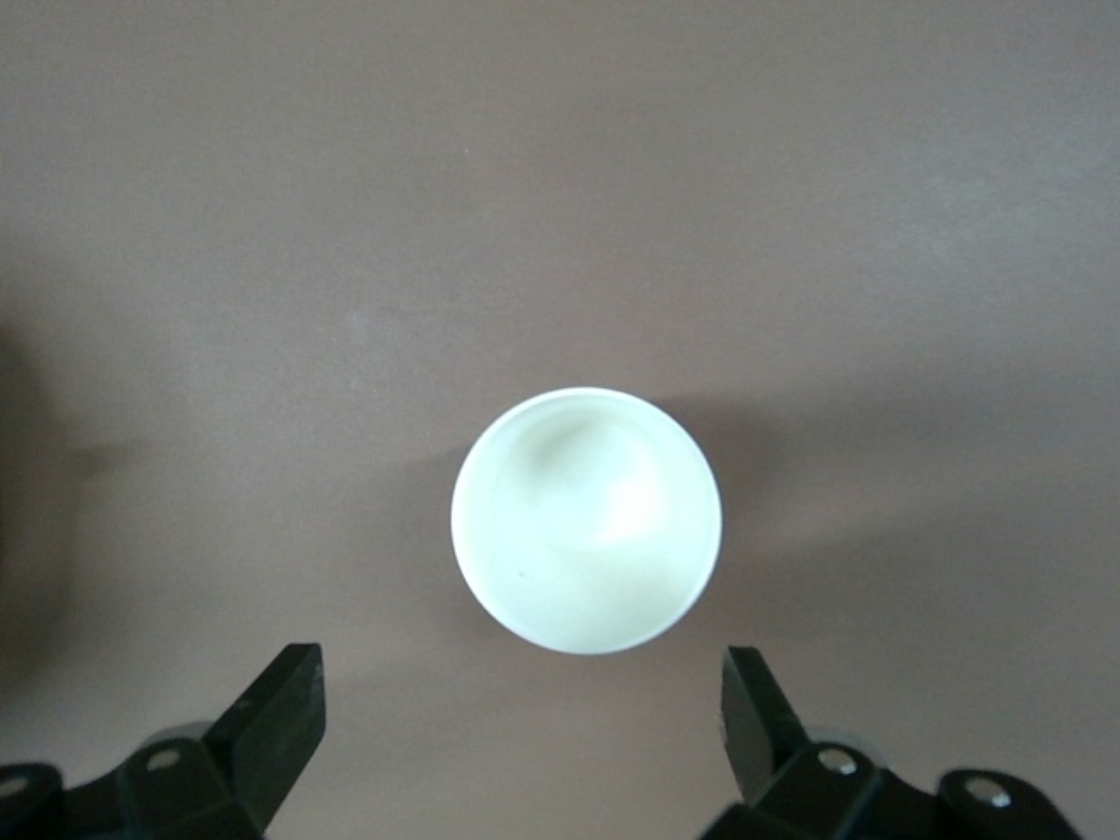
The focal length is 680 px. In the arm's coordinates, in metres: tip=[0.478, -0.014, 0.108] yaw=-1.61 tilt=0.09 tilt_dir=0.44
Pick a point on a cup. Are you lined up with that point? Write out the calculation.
Cup: pixel (588, 520)
Going straight down, the gripper lands at: (533, 644)
Error right in the picture ~ 0.015 m
Error up in the picture ~ 0.024 m
Picture right, in the arm's axes = (cos(yaw), sin(yaw)) = (cos(-1.61), sin(-1.61)) = (-0.039, -0.999)
Picture up, in the arm's axes = (-sin(yaw), cos(yaw)) = (0.999, -0.039)
Move = error right * picture right + error up * picture up = 0.015 * (-0.039, -0.999) + 0.024 * (0.999, -0.039) = (0.023, -0.016) m
New position = tip + move = (0.478, -0.014) + (0.023, -0.016) = (0.501, -0.030) m
Length of the move = sqrt(0.023**2 + (-0.016)**2) = 0.028 m
Lined up (within 0.02 m)? 0.028 >= 0.02, so no
